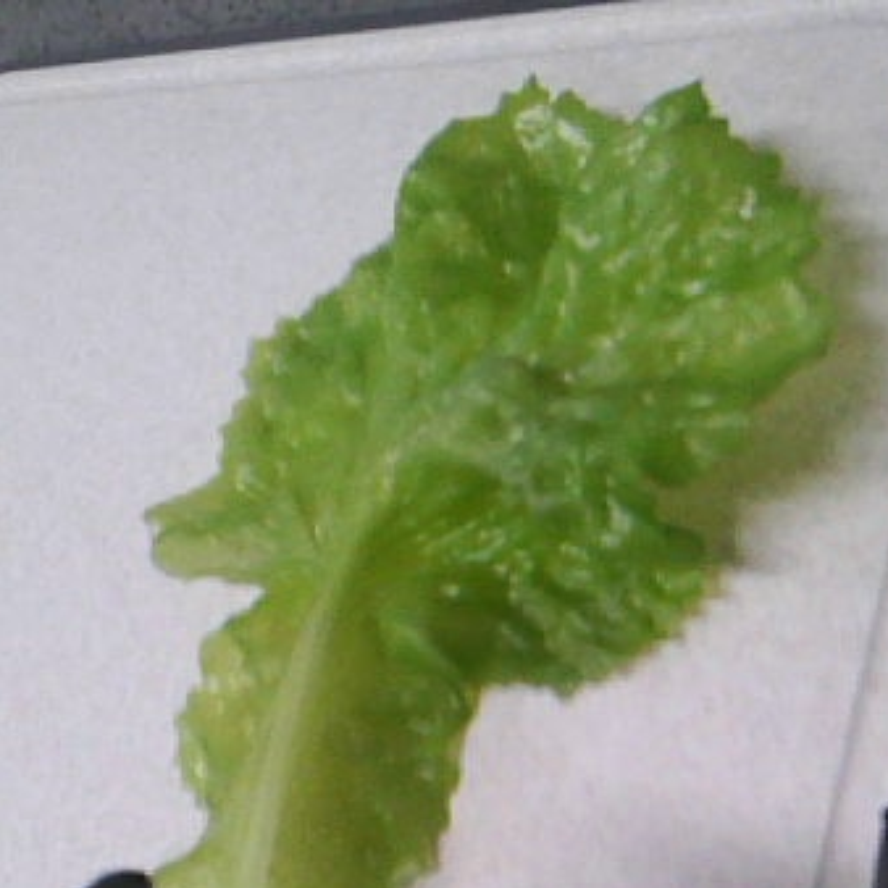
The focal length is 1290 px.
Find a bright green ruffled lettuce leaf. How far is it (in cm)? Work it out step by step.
Position in the image: (458, 440)
Edges: (200, 796), (757, 148)
Apparent size = √((757 − 200)² + (796 − 148)²) = 854 px
Physical size ≈ 14.1 cm
Distance from the camera = focal length × physical size / apparent size = 1290 × 14.1 / 854 = 21.3 cm
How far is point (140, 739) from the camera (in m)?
0.252
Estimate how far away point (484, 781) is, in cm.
21.3
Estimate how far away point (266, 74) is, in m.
0.304
